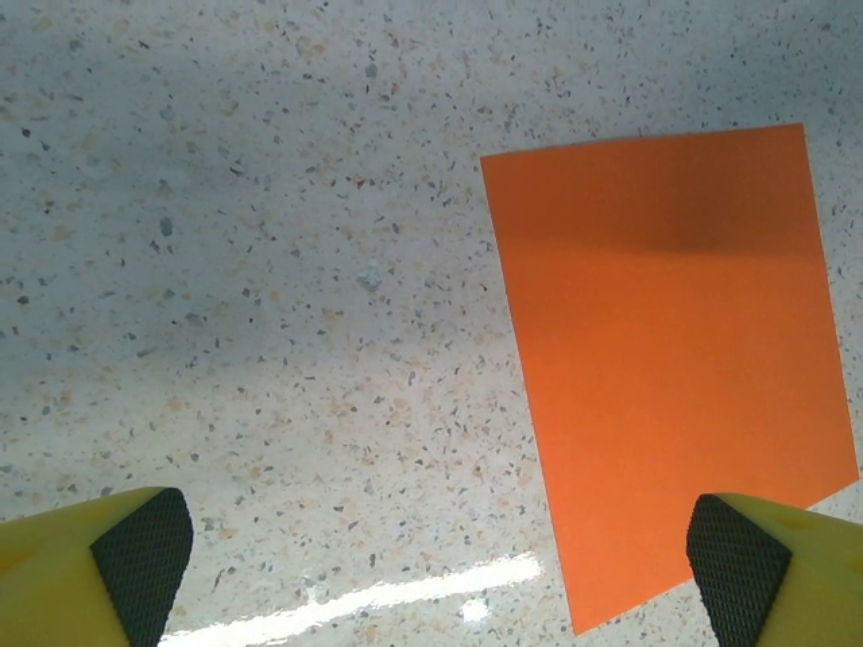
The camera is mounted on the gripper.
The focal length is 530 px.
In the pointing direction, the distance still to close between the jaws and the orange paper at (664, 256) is 15.1 cm.
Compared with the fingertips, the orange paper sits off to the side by 9.7 cm right.
